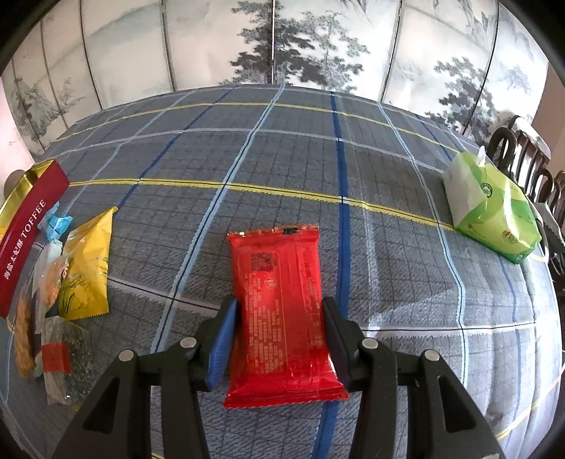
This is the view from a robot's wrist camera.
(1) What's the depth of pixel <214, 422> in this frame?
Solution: The estimated depth of pixel <214, 422> from the camera is 8.5 cm.
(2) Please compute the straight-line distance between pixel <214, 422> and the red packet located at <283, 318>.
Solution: From pixel <214, 422> to the red packet located at <283, 318> it is 7.3 cm.
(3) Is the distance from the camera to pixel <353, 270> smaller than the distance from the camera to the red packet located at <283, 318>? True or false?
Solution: false
